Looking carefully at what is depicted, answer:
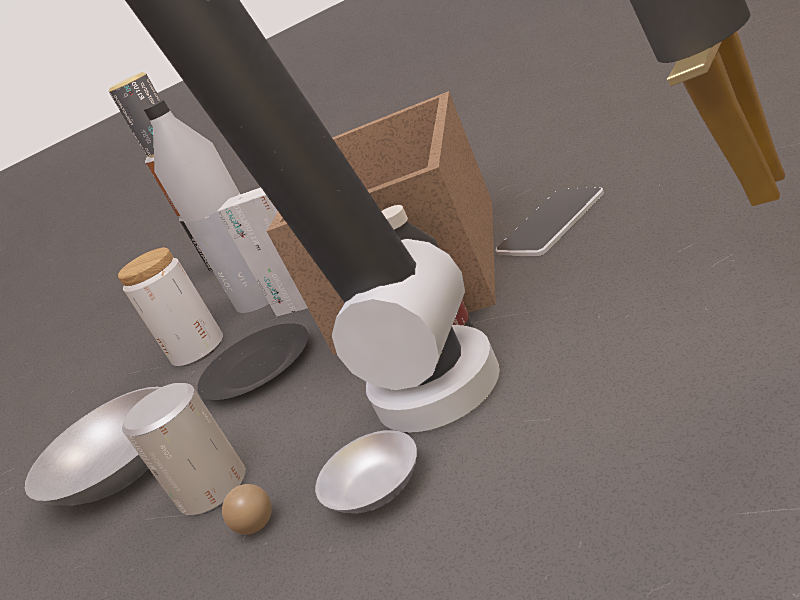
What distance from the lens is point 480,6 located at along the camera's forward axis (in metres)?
2.656

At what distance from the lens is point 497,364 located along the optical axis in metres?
0.740

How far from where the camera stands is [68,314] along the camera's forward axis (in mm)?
1507

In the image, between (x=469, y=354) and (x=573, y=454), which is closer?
(x=573, y=454)

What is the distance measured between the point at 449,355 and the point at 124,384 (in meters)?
0.581

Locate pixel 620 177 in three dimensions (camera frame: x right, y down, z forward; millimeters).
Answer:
(286, -159, 1010)

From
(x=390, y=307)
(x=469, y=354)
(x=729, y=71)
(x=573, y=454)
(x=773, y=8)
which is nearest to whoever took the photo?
(x=729, y=71)

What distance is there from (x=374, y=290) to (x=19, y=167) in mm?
4423

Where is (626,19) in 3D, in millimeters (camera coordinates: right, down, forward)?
(493, -611, 1696)

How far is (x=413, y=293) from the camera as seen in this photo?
0.669 metres

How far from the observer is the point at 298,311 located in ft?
3.494

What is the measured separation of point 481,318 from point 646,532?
1.193 ft

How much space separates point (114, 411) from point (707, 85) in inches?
29.64

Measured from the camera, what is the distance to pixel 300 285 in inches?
34.26

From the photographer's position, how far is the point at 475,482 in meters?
0.626

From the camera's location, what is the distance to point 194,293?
1044mm

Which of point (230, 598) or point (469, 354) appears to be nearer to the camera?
point (230, 598)

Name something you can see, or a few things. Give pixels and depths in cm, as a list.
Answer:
- can (184, 448): 70.9 cm
